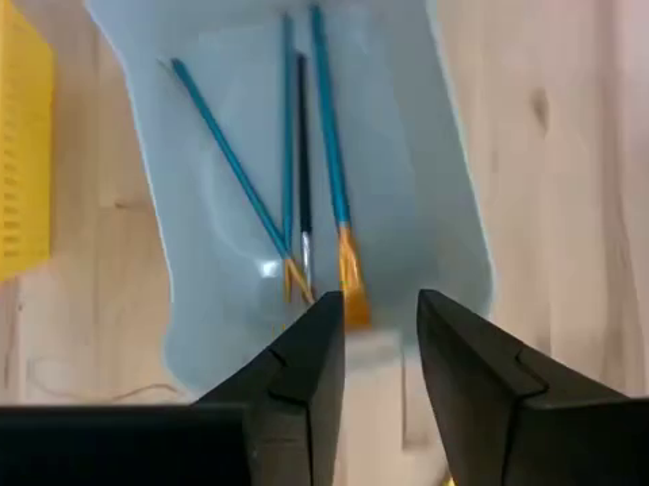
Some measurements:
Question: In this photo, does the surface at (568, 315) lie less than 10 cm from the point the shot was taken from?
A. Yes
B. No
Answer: B

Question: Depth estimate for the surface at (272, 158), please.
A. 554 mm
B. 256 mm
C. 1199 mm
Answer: B

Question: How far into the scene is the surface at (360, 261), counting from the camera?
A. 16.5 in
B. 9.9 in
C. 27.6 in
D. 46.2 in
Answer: B

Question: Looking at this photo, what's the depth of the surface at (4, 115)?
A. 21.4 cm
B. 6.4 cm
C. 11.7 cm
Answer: A

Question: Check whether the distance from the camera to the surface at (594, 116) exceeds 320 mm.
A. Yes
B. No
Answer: B

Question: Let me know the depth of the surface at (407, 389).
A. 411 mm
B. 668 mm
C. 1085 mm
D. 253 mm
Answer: D

